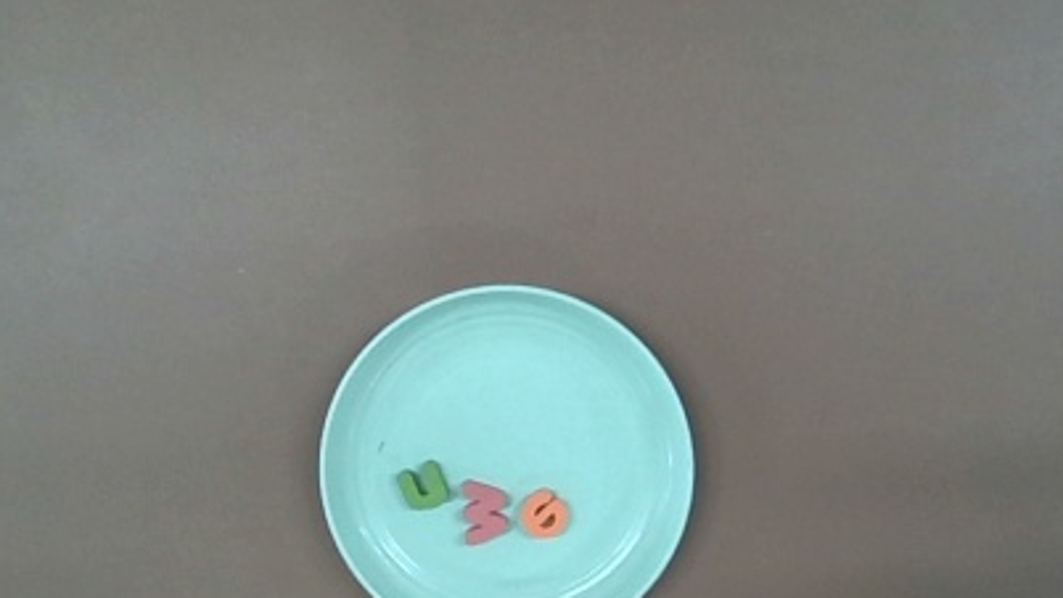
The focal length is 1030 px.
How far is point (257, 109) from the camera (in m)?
0.542
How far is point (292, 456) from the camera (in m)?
0.571
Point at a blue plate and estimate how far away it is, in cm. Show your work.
Location: (514, 387)
Edges: (321, 469), (691, 469)
Apparent size = 691 - 321 = 370 px
True size ≈ 19.8 cm
Depth = focal length × true size / apparent size = 1030 × 19.8 / 370 = 55.1 cm
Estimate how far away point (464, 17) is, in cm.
53.2
